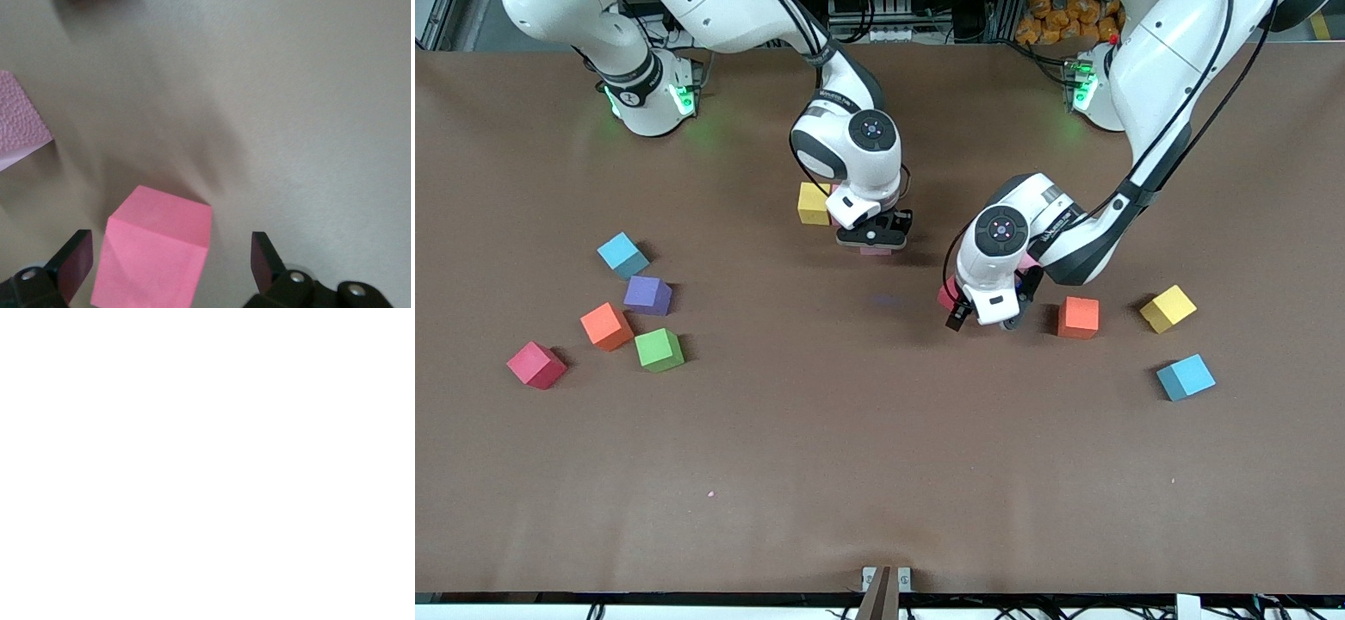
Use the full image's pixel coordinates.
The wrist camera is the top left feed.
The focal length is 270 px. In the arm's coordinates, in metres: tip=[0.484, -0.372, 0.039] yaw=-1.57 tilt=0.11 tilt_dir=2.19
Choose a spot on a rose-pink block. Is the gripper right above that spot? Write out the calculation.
Rose-pink block: pixel (154, 248)
Going straight down, the gripper lands at: (172, 245)
Error right in the picture ≈ -0.007 m
Error up in the picture ≈ 0.008 m
Picture right, in the arm's axes = (cos(yaw), sin(yaw)) = (cos(-1.57), sin(-1.57)) = (0.001, -1.000)
Picture up, in the arm's axes = (-sin(yaw), cos(yaw)) = (1.000, 0.001)
Move = error right × picture right + error up × picture up = -0.007 × (0.001, -1.000) + 0.008 × (1.000, 0.001) = (0.008, 0.007) m
Target = tip + move = (0.484, -0.372) + (0.008, 0.007) = (0.492, -0.365) m
Length of the move = √(0.008² + 0.007²) = 0.011 m
Lined up (within 0.02 m)? 0.011 < 0.02, so yes
